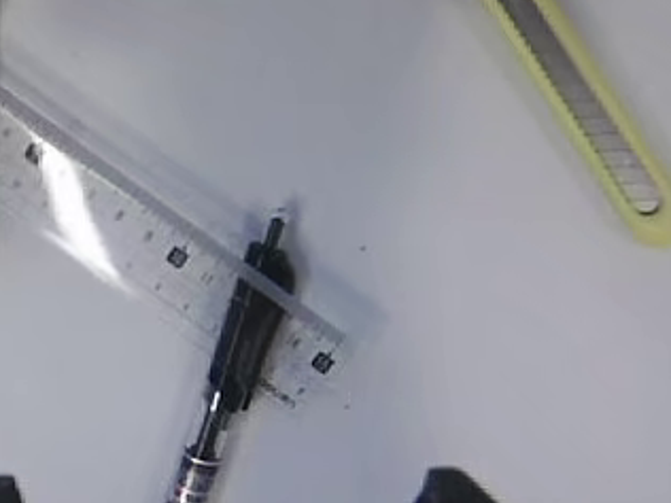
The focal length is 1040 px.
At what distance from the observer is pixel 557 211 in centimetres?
28.5

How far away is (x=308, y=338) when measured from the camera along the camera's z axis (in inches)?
11.38

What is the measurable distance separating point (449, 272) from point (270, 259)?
1.93 inches

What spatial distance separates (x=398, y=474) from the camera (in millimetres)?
304

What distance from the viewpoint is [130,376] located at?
1.011ft

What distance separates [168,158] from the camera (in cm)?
29.5

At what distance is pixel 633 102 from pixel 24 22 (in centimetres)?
16.6

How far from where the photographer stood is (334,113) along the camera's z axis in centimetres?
28.7

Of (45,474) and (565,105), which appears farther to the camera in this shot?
(45,474)

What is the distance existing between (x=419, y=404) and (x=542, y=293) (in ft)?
0.15

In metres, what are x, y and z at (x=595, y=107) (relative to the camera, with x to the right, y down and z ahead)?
(0.064, -0.036, 0.273)

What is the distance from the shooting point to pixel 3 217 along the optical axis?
0.30m

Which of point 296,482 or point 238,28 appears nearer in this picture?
point 238,28

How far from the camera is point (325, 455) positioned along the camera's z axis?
0.31 metres

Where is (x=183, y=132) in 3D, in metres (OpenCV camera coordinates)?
(-0.043, -0.034, 0.293)

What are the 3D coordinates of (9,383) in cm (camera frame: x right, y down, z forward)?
(-10.1, 4.1, 31.4)

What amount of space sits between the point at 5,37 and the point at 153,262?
0.08 m

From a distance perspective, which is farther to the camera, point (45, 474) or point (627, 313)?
point (45, 474)

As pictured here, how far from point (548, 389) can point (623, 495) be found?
0.04 metres

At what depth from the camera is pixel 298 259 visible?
29.6 cm
